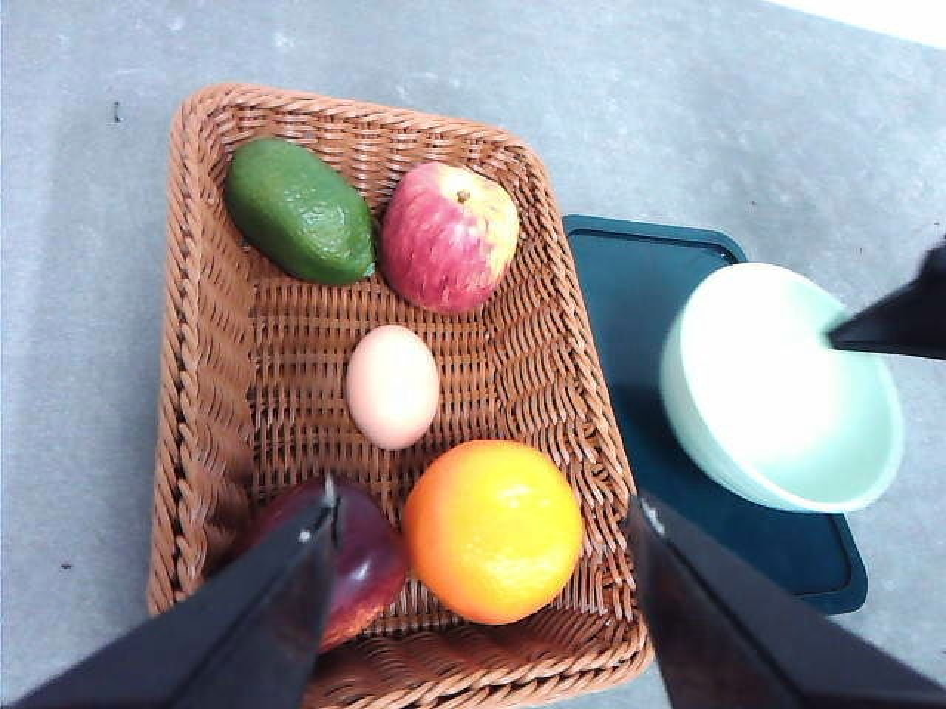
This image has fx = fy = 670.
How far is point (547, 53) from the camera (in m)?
0.556
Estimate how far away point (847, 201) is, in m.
0.608
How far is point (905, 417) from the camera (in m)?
0.498
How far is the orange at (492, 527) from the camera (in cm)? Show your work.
True size: about 7.4 cm
Edge pixels: (431, 465), (557, 592)
Apparent size = sqrt((557 - 431)^2 + (592 - 465)^2) = 179 px
Distance from the camera = focal length * true size / apparent size = 670 * 7.4 / 179 = 27.7 cm
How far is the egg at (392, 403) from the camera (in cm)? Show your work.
True size: about 6.0 cm
Edge pixels: (392, 325), (392, 449)
Apparent size = 449 - 325 = 124 px
Distance from the camera = focal length * true size / apparent size = 670 * 6.0 / 124 = 32.4 cm
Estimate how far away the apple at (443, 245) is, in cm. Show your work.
True size: about 7.5 cm
Edge pixels: (417, 305), (476, 174)
Apparent size = sqrt((476 - 417)^2 + (305 - 174)^2) = 144 px
Distance from the camera = focal length * true size / apparent size = 670 * 7.5 / 144 = 34.9 cm
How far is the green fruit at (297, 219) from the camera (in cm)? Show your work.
True size: about 5.4 cm
Edge pixels: (269, 255), (336, 173)
Apparent size = sqrt((336 - 269)^2 + (255 - 173)^2) = 106 px
Distance from the camera = focal length * true size / apparent size = 670 * 5.4 / 106 = 34.1 cm
